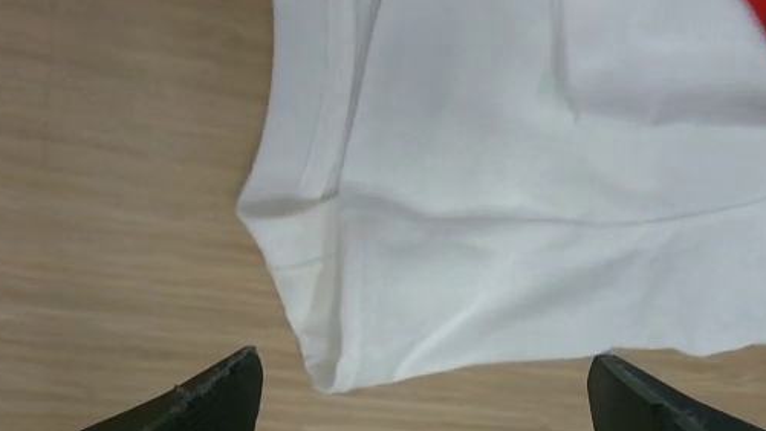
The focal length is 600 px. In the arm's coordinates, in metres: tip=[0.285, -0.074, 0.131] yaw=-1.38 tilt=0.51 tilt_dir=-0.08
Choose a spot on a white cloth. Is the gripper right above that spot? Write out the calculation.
White cloth: at (453, 220)
Where the gripper would land: (391, 231)
Gap right in the image ~ 0.026 m
Gap up in the image ~ 0.003 m
Image right, in the arm's axes = (cos(yaw), sin(yaw)) = (cos(-1.38), sin(-1.38)) = (0.190, -0.982)
Image up, in the arm's axes = (-sin(yaw), cos(yaw)) = (0.982, 0.190)
Move = gap right * image right + gap up * image up = 0.026 * (0.190, -0.982) + 0.003 * (0.982, 0.190) = (0.008, -0.025) m
Goal = tip + move = (0.285, -0.074) + (0.008, -0.025) = (0.293, -0.099) m
Length of the move = sqrt(0.008**2 + (-0.025)**2) = 0.026 m
Lined up (within 0.02 m)? 0.026 >= 0.02, so no
